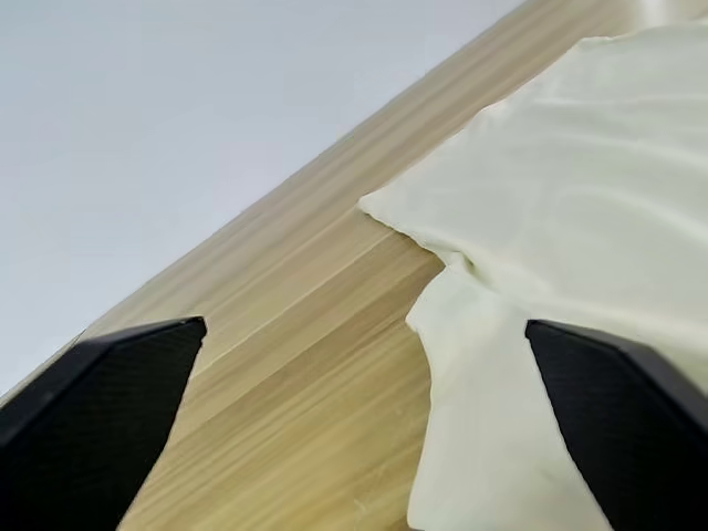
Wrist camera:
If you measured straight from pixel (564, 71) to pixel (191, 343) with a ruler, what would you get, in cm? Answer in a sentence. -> From pixel (564, 71) to pixel (191, 343) it is 42.2 cm.
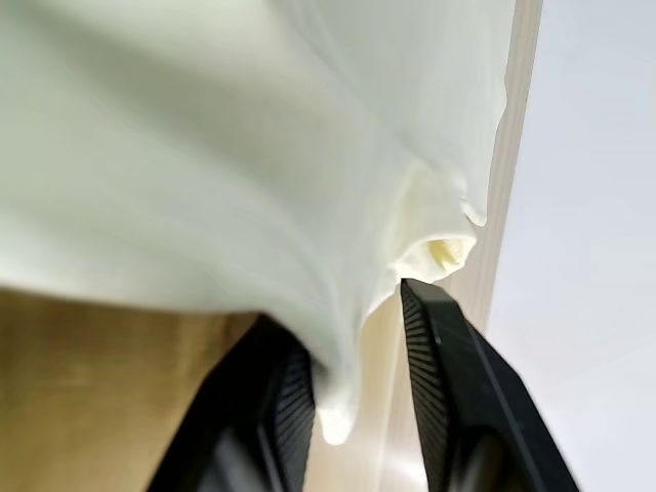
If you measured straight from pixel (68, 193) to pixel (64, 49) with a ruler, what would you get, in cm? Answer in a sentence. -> From pixel (68, 193) to pixel (64, 49) it is 3.3 cm.
